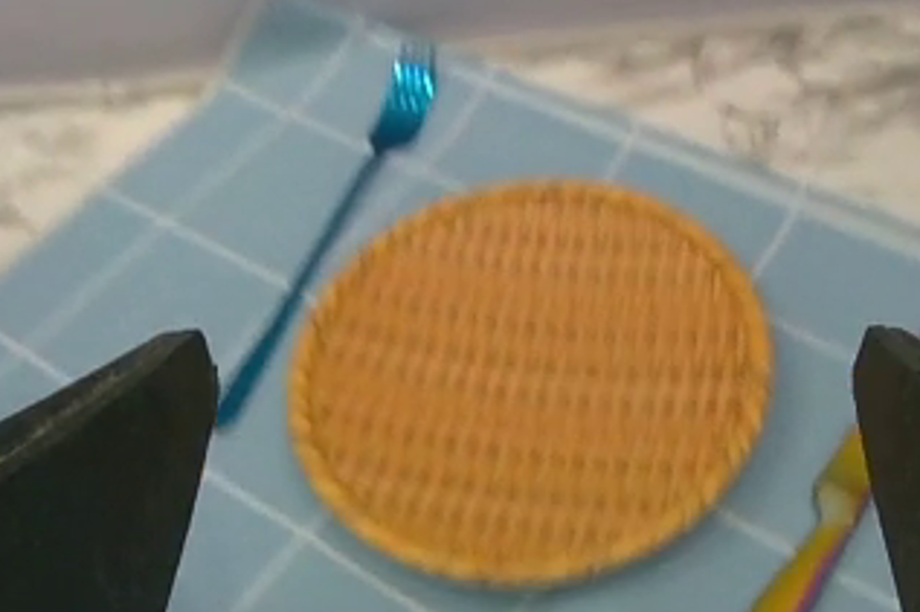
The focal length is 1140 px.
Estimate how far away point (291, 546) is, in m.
0.400
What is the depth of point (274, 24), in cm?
57.9
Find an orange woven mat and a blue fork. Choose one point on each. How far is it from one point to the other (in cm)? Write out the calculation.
Orange woven mat: at (523, 381), depth ~ 43.2 cm
Blue fork: at (320, 236), depth ~ 50.0 cm
Difference in the image plane ~ 10.6 cm
Depth difference = 50.0 - 43.2 = 6.8 cm
Total distance = sqrt(difference in the image plane**2 + depth difference**2) = sqrt(10.6**2 + 6.8**2) = 12.6 cm
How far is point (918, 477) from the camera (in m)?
0.121
